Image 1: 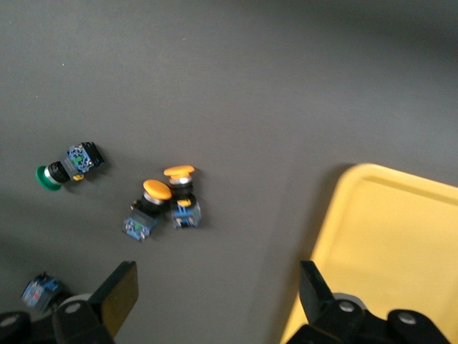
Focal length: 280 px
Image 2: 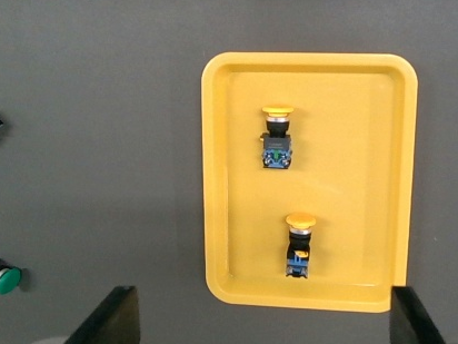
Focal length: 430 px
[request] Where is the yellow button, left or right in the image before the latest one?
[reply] left
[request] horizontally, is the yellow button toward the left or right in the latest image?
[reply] right
